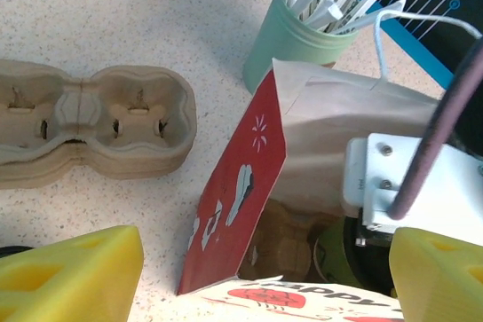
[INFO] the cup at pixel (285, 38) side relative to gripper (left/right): Right
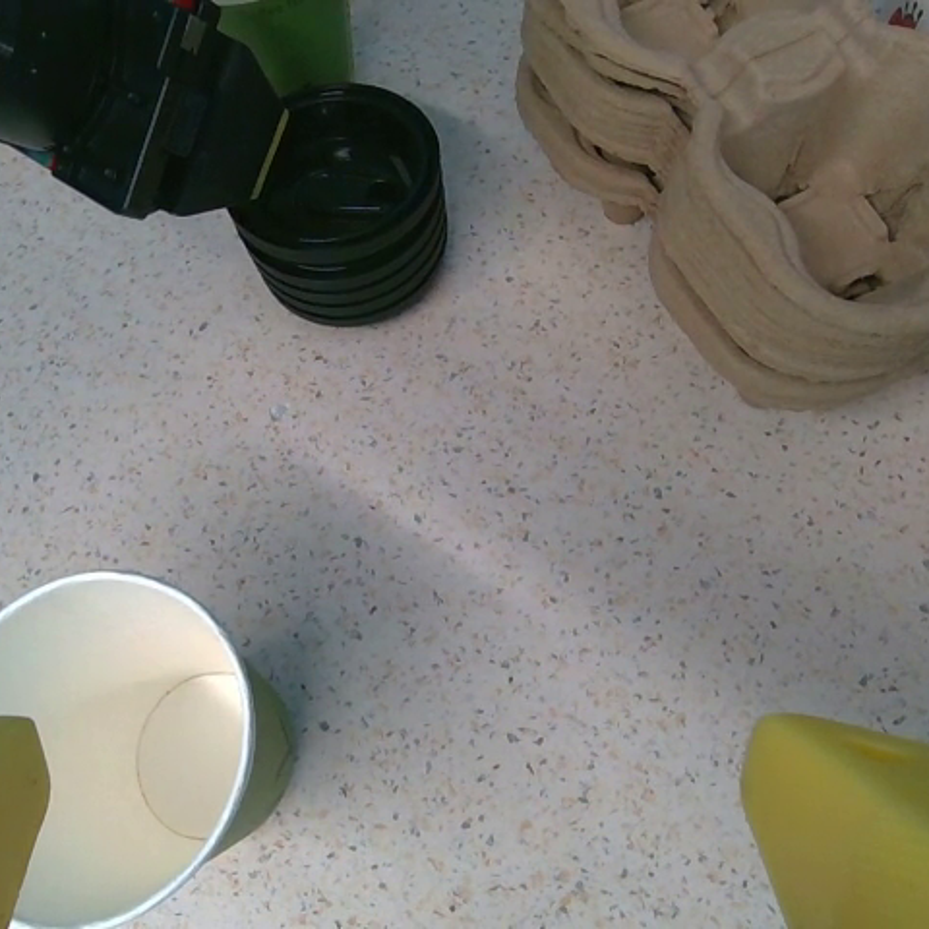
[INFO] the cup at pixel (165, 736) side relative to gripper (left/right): Left
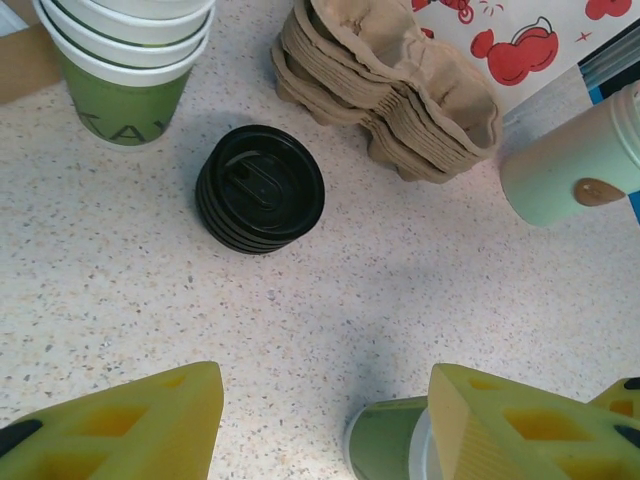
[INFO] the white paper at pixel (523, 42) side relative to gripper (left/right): Right
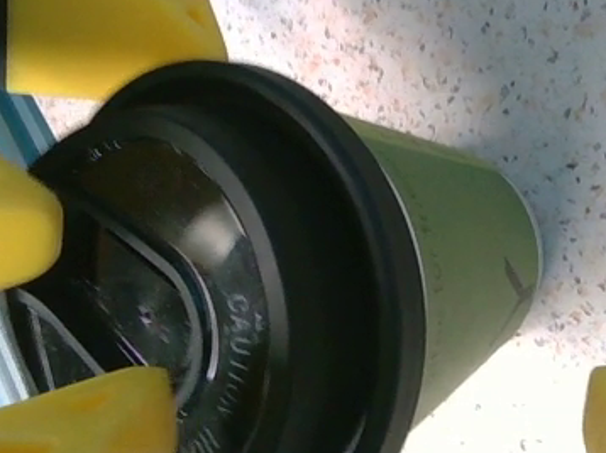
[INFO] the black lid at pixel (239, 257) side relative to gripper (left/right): Left
